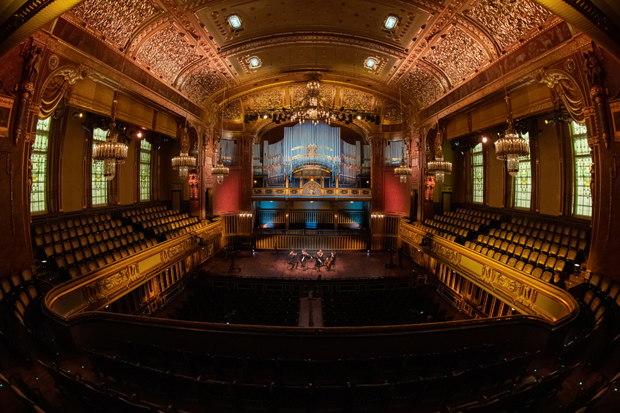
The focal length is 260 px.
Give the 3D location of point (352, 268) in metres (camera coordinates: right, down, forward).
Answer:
(1.92, 2.80, 11.74)

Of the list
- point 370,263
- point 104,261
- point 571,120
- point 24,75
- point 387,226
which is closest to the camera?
point 24,75

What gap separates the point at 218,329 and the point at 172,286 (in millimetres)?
6255

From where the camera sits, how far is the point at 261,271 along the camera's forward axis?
11.2m

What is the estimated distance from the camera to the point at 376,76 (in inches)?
433

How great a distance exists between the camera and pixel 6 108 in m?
4.93

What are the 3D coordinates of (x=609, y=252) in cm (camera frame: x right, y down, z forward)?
(614, 94, 530)

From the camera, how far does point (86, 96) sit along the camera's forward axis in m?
7.22

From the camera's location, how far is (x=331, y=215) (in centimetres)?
1586

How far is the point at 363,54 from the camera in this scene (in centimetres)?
933

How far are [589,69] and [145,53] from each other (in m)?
11.2

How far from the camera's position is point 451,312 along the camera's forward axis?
8.49 meters

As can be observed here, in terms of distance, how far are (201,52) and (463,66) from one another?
29.2 feet

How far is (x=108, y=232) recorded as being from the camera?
8.78 m

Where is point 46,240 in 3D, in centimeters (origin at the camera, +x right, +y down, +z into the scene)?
(-728, 94, 716)

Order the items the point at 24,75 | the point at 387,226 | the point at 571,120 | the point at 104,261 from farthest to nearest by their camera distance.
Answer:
the point at 387,226 → the point at 571,120 → the point at 104,261 → the point at 24,75

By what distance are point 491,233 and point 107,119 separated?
14861 millimetres

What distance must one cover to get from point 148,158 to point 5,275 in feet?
31.1

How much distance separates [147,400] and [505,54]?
437 inches

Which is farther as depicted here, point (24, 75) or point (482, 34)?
point (482, 34)

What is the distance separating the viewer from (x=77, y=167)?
9977mm

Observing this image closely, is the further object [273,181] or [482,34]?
[273,181]

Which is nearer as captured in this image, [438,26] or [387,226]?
[438,26]
